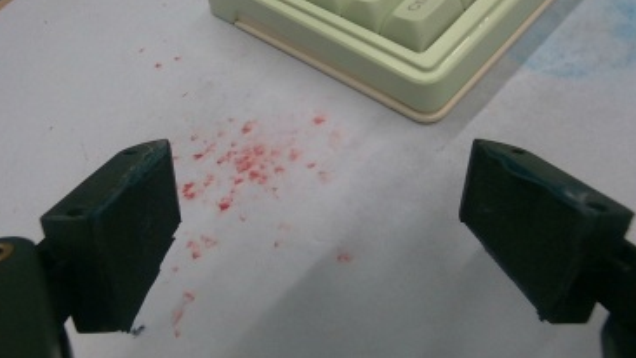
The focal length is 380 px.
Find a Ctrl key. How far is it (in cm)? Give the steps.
Position in the image: (430, 9)
Endpoints: (404, 0), (440, 36)
Span in pixels = sqrt((440 - 404)^2 + (36 - 0)^2) = 51 px
True span: about 1.7 cm
Depth = focal length * true span / span in pixels = 380 * 1.7 / 51 = 12.7 cm
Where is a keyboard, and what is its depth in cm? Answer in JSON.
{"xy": [407, 35], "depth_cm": 12.3}
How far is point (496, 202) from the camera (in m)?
0.09
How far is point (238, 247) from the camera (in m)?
0.14
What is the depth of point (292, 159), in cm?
14.7
